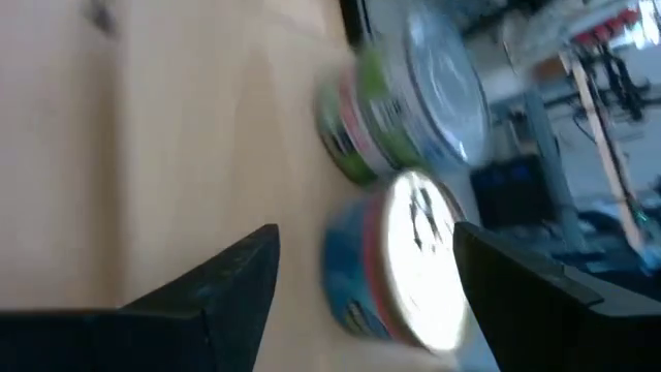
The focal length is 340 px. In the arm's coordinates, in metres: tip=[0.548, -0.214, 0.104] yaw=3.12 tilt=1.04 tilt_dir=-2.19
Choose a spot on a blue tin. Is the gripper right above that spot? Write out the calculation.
Blue tin: at (398, 259)
Where the gripper would land: (266, 266)
Offset right in the picture ≈ 0.026 m
Offset up in the picture ≈ 0.000 m
Picture right, in the arm's axes = (cos(yaw), sin(yaw)) = (cos(3.12), sin(3.12)) = (-1.000, 0.022)
Picture up, in the arm's axes = (-sin(yaw), cos(yaw)) = (-0.022, -1.000)
Move = offset right × picture right + offset up × picture up = 0.026 × (-1.000, 0.022) + 0.000 × (-0.022, -1.000) = (-0.026, 0.001) m
Target = tip + move = (0.548, -0.214) + (-0.026, 0.001) = (0.522, -0.213) m
Distance to move = √((-0.026)² + 0.001²) = 0.026 m
Lined up (within 0.02 m)? 0.026 ≥ 0.02, so no
